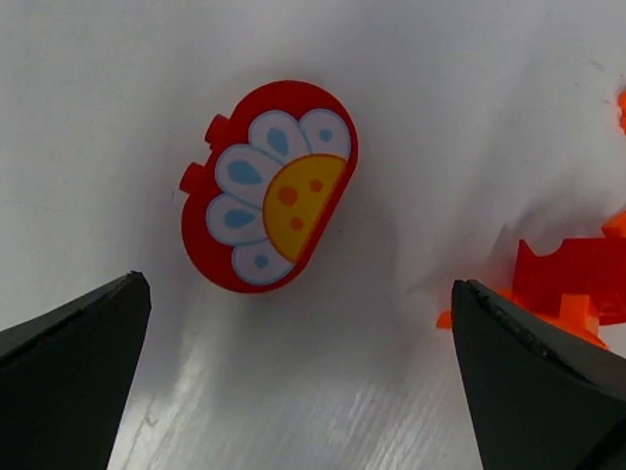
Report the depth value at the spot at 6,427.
Approx. 86 millimetres
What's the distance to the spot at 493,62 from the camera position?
Approx. 193 millimetres
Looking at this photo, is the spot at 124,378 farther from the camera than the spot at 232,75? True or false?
False
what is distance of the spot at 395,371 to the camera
Approx. 191 millimetres
